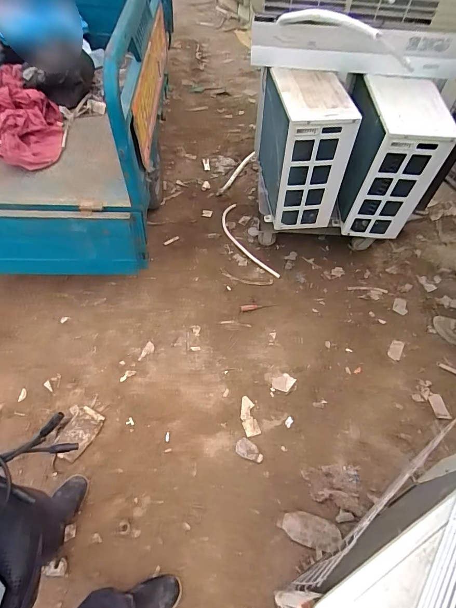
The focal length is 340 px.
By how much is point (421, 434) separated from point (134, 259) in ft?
4.603

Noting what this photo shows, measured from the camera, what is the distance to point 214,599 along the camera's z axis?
3.490 ft

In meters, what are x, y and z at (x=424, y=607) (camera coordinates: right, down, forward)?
(0.356, 0.549, 0.620)

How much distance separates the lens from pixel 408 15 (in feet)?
4.122

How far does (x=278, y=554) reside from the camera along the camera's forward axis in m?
1.145

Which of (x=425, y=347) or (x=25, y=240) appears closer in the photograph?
(x=25, y=240)

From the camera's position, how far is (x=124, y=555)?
1.118m

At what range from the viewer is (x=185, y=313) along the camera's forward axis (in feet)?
5.576

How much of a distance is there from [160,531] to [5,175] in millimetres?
1524

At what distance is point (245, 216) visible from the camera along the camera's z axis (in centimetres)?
214.9

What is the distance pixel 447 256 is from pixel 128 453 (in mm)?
2000

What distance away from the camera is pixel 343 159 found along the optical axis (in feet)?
4.560

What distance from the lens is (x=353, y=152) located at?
150.1cm

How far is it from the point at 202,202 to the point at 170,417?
143.1 cm

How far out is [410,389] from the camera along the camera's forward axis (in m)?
1.499

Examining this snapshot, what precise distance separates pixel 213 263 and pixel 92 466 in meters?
1.126

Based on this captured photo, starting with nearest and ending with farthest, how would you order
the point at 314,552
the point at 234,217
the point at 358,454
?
the point at 314,552 < the point at 358,454 < the point at 234,217

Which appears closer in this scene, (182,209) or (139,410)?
(139,410)

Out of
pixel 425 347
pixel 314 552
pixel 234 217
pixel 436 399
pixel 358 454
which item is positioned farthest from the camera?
pixel 234 217

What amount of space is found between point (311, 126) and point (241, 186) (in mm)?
1088

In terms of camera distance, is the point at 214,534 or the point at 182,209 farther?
the point at 182,209

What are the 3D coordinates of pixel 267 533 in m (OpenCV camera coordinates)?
(0.135, 0.788, 1.175)

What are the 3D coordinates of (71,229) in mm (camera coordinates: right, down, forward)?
(-628, -299, 1370)
